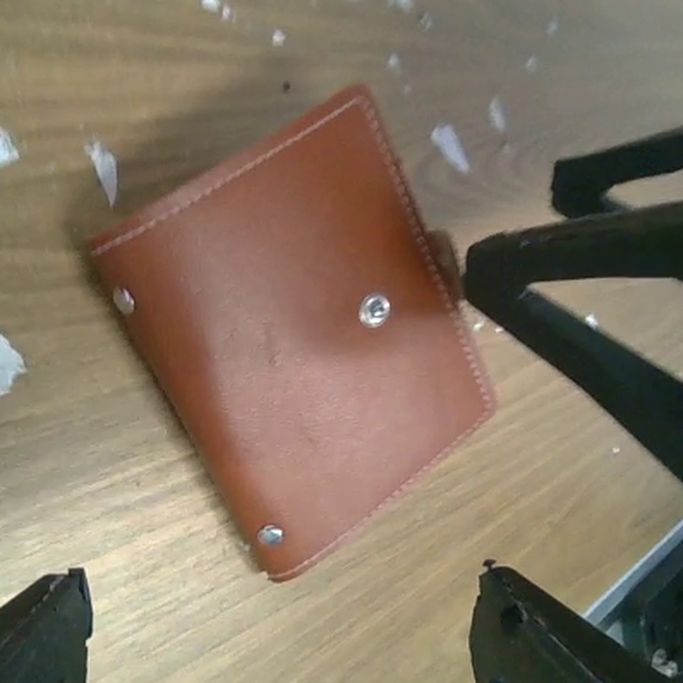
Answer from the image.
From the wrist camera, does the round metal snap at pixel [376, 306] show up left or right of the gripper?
Right.
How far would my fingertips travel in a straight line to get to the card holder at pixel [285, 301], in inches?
3.5 inches.
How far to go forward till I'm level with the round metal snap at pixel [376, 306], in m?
0.097 meters.
